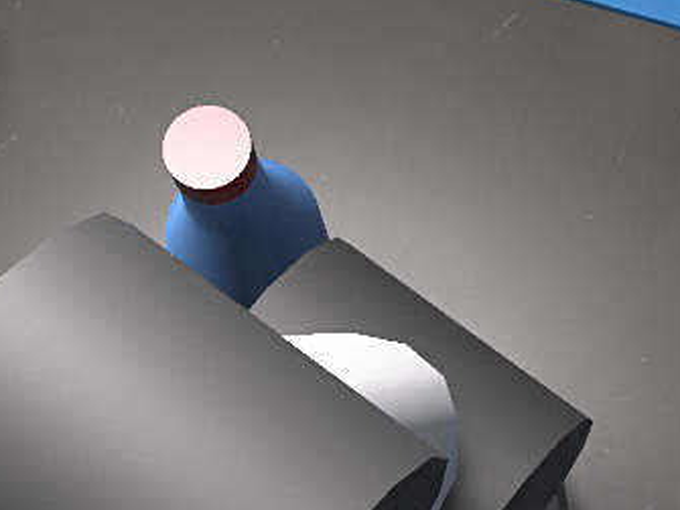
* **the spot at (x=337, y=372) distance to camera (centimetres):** 65
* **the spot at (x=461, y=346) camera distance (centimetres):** 76
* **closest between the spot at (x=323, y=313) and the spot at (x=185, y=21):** spot at (x=323, y=313)
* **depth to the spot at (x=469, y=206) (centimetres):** 100
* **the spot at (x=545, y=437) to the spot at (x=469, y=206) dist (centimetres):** 28
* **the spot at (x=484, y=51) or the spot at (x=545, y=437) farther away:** spot at (x=484, y=51)
